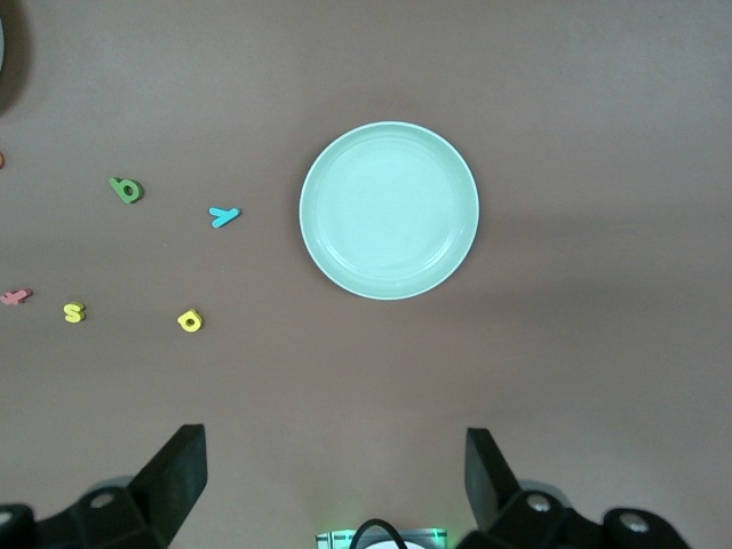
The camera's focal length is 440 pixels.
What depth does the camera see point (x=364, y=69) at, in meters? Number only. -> 0.468
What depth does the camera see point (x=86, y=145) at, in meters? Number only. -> 0.490
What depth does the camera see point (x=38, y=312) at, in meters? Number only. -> 0.551
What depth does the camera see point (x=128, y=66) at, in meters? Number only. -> 0.466
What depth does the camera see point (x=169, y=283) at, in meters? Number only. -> 0.541
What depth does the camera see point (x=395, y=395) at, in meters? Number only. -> 0.588
